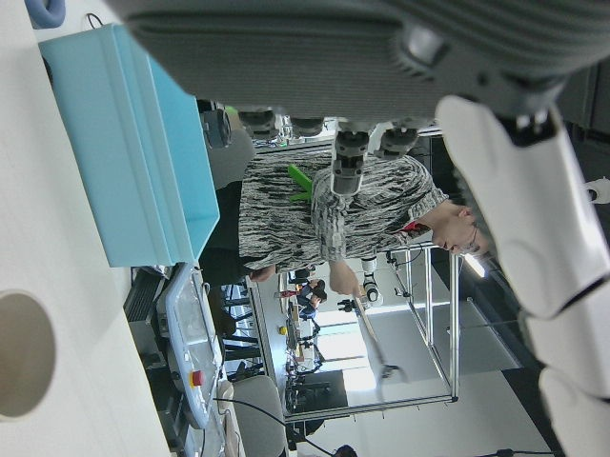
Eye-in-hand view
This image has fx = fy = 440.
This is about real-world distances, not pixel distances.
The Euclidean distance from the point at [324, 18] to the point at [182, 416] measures ninety-four centimetres.
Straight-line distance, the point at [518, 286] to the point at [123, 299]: eighty-four centimetres.
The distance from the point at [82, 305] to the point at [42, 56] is thirty-one centimetres.
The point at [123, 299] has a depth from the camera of eighty-two centimetres.
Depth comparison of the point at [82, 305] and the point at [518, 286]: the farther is the point at [82, 305].
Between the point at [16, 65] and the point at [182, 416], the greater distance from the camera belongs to the point at [182, 416].
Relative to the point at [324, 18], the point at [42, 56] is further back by forty-six centimetres.
